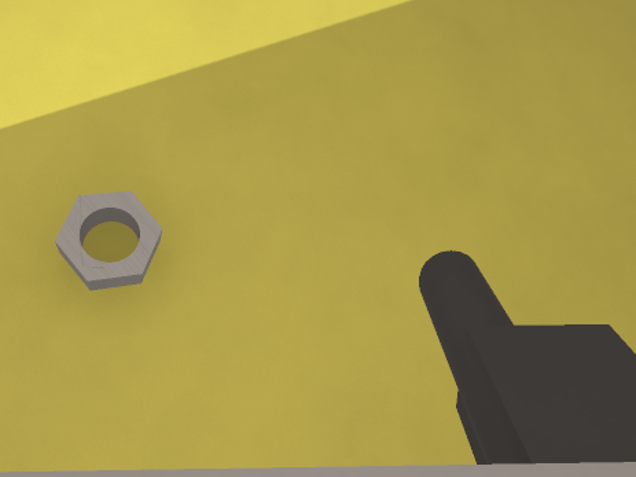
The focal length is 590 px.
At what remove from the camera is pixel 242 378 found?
0.757ft

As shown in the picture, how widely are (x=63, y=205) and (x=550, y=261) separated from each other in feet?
0.73

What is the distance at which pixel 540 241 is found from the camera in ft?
0.95

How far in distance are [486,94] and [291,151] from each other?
11.5 cm

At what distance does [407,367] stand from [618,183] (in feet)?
0.54

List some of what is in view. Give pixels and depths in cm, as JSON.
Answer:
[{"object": "nut", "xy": [100, 213], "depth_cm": 22.1}]

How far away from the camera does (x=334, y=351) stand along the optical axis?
244mm

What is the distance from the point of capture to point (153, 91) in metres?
0.25

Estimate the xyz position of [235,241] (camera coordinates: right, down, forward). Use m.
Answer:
(-0.034, 0.001, 0.245)

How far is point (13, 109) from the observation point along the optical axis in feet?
0.77

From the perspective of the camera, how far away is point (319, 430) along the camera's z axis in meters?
0.23

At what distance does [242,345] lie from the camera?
9.22 inches

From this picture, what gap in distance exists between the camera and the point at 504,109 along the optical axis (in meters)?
0.31

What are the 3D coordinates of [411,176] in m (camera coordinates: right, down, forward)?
(0.044, -0.029, 0.279)
